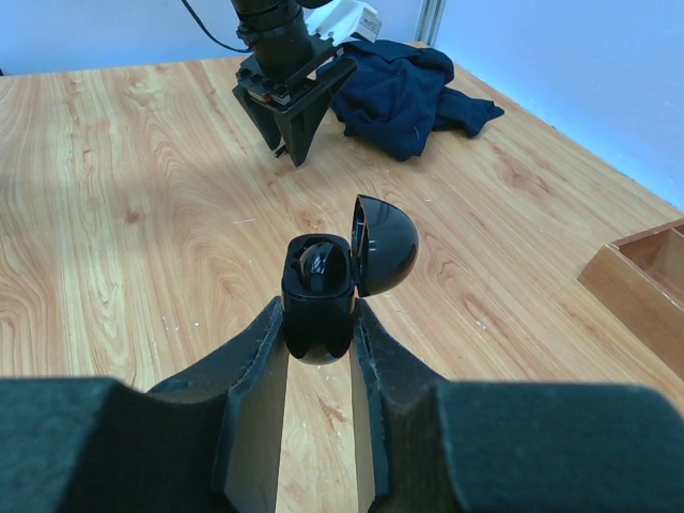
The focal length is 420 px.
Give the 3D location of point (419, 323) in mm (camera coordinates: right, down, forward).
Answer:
(66, 57, 343)

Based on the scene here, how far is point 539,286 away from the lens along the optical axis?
38.7 cm

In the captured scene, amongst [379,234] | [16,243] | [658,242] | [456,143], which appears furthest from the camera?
[456,143]

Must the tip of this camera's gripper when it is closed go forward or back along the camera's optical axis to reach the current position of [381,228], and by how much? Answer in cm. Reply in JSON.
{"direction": "back", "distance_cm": 3.6}

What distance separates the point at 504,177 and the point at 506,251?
0.137m

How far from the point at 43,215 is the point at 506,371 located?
1.399 ft

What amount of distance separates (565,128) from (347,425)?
1.916 ft

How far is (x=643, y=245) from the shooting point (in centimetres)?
39.2

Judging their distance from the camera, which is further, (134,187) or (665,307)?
(134,187)

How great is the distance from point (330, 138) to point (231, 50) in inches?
11.65

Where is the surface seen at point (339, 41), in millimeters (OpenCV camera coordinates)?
(0, -210, 409)

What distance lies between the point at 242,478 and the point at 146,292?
0.296 meters

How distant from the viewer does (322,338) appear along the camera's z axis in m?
0.112

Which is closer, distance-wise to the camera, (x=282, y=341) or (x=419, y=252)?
(x=282, y=341)

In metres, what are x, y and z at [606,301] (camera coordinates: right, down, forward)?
(0.244, 0.044, 0.376)

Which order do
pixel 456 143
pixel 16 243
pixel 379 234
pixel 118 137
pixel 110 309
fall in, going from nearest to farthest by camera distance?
pixel 379 234 < pixel 110 309 < pixel 16 243 < pixel 118 137 < pixel 456 143

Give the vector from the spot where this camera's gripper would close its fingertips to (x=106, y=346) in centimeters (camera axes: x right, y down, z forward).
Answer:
(-16.1, 4.7, 14.8)

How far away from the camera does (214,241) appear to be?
38.2 centimetres

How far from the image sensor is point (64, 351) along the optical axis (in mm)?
291

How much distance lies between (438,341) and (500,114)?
44.2 cm

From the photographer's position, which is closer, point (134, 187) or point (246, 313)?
point (246, 313)

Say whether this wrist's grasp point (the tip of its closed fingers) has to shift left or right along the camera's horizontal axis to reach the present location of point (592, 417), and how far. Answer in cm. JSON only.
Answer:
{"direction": "right", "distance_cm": 2.6}

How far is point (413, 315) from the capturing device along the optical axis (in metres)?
0.348

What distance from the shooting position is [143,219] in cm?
39.1

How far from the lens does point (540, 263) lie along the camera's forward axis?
1.345 ft

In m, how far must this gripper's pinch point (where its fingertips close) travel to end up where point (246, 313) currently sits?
0.195

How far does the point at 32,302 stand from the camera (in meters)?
0.315
